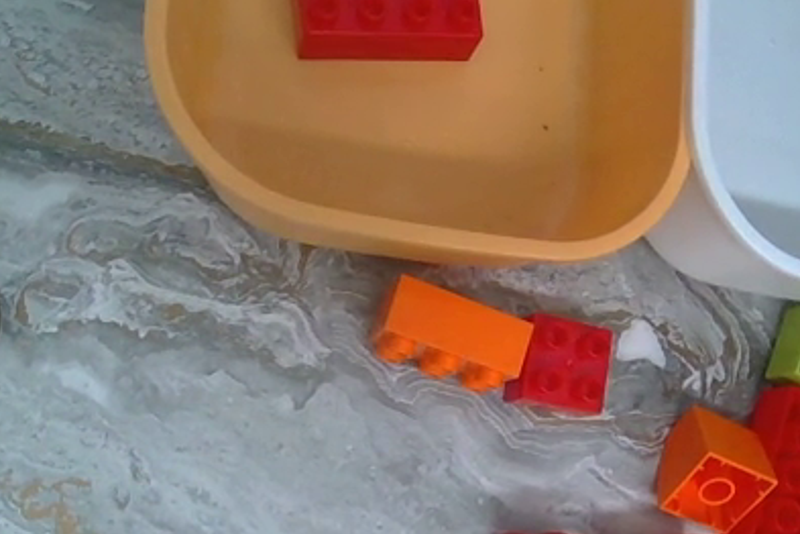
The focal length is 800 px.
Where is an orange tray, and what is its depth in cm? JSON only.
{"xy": [532, 151], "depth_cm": 30.4}
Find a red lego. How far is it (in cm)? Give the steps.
Pixel: (369, 1)
Edge pixels: (295, 0), (478, 5)
Size in pixels = √((478 - 295)² + (5 - 0)²) = 183 px
Physical size ≈ 6.3 cm
Distance from the camera = focal length × physical size / size in pixels = 800 × 6.3 / 183 = 27.5 cm
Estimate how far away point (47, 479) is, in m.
0.248
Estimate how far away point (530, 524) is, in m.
0.295
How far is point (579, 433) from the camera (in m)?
0.304
